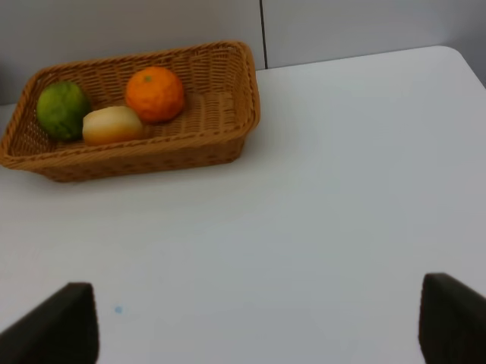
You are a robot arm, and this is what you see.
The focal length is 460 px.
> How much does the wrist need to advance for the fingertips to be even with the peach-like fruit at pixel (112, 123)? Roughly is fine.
15 inches
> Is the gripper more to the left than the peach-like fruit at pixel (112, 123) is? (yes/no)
No
